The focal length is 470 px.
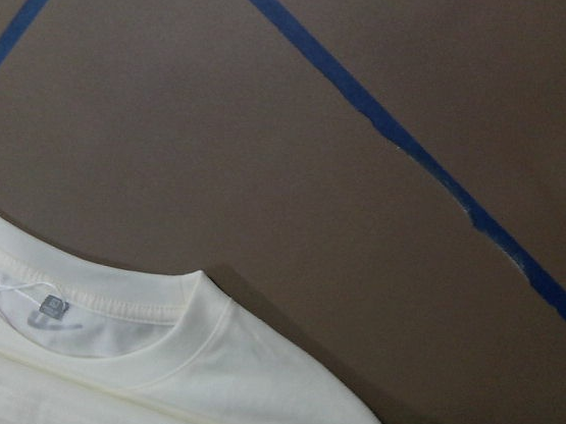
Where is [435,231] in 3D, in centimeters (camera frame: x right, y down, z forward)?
(7.8, 1.0, 24.2)

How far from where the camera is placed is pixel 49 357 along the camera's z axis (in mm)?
284

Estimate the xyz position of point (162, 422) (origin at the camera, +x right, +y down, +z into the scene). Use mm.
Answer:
(-72, 125, 277)

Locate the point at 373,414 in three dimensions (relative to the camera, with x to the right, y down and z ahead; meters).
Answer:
(0.050, 0.111, 0.257)

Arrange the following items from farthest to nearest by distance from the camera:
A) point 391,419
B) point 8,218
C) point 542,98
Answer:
1. point 8,218
2. point 391,419
3. point 542,98

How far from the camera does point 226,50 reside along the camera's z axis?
0.251 metres

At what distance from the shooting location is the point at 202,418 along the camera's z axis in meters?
0.273

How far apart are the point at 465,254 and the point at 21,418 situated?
0.283 meters

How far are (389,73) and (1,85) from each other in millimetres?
221

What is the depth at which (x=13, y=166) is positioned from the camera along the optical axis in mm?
278

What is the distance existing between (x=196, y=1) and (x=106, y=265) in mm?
156

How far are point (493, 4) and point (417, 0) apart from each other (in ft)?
0.116

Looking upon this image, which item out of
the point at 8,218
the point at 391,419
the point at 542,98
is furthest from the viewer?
the point at 8,218

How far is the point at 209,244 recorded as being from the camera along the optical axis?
26.3 cm

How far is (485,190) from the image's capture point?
0.775 feet

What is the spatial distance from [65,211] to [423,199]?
20.2 centimetres

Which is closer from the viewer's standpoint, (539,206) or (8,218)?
(539,206)

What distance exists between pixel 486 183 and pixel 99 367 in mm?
241

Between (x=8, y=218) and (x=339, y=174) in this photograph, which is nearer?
(x=339, y=174)

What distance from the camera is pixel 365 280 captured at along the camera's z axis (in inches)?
9.87

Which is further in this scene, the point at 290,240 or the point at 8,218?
the point at 8,218

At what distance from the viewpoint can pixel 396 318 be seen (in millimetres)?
250

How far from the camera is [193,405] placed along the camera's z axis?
0.273 m
